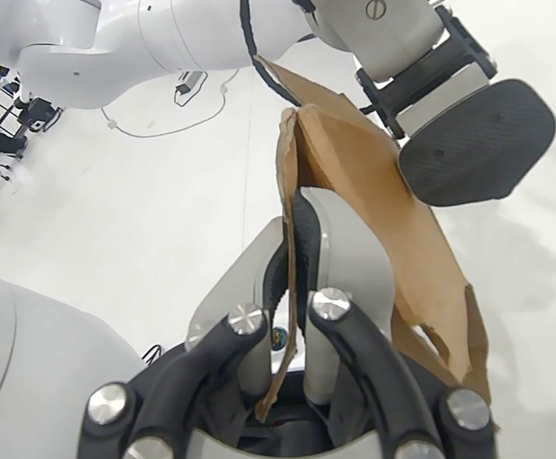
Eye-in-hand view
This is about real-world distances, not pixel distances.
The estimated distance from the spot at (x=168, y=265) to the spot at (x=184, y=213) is 28 cm.
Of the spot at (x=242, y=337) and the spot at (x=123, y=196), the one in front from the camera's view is the spot at (x=242, y=337).
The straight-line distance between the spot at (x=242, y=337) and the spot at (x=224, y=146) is 195 cm.
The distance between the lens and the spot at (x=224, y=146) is 196 cm.
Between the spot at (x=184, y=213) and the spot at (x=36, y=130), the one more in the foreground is the spot at (x=184, y=213).
